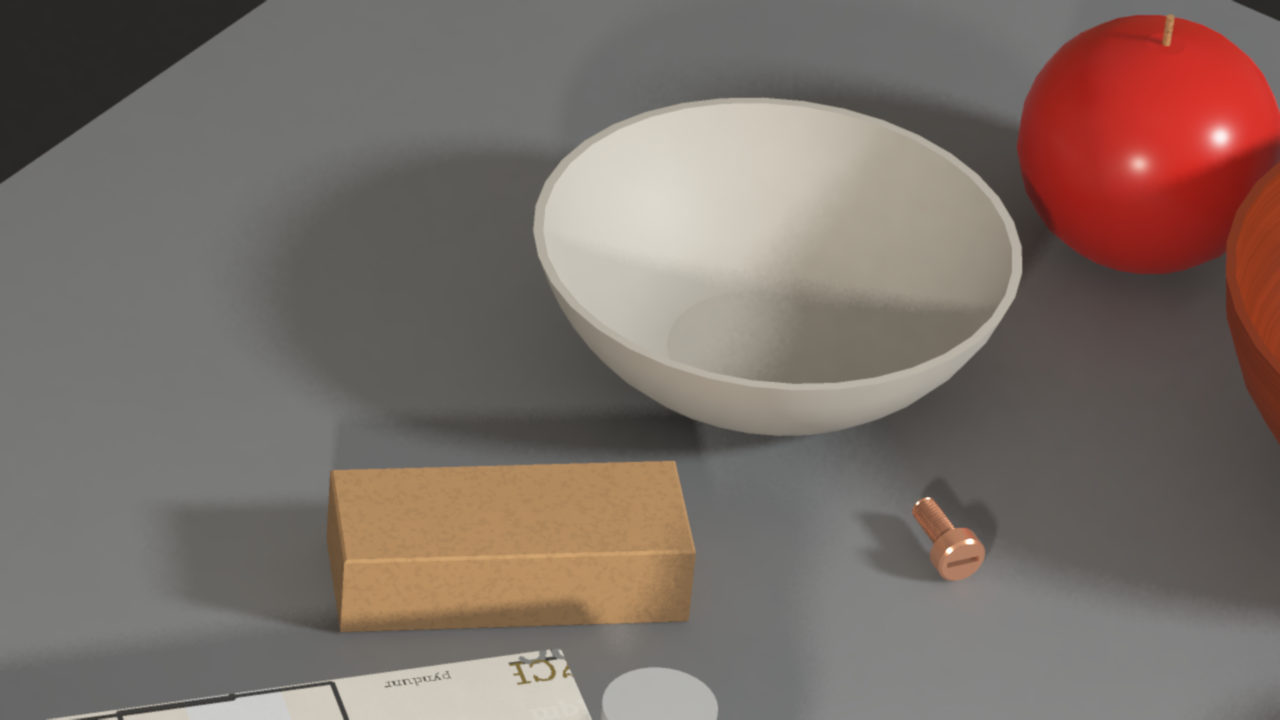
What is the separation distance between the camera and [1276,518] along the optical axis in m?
1.737

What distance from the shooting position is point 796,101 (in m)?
1.810

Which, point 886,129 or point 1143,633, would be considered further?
point 886,129

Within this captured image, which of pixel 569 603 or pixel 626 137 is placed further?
pixel 626 137

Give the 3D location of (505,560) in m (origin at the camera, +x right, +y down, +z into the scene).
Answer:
(-0.038, 0.057, 1.653)

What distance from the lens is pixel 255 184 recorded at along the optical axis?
6.011 ft

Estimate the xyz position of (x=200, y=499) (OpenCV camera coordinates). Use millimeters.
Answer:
(-129, 41, 1706)

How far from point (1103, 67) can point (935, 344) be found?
103 mm

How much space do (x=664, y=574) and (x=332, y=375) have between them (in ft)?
0.485

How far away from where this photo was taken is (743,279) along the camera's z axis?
5.919 feet

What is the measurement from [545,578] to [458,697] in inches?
3.27

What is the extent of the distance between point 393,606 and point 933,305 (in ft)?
0.725

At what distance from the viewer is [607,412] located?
5.752ft

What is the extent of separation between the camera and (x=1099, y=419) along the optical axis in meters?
1.769

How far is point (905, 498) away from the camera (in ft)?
5.680

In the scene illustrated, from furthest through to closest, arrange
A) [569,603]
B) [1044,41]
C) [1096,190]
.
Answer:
[1044,41]
[1096,190]
[569,603]

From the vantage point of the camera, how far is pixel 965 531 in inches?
66.82

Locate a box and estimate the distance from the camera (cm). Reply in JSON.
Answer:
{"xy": [509, 546], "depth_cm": 165.6}
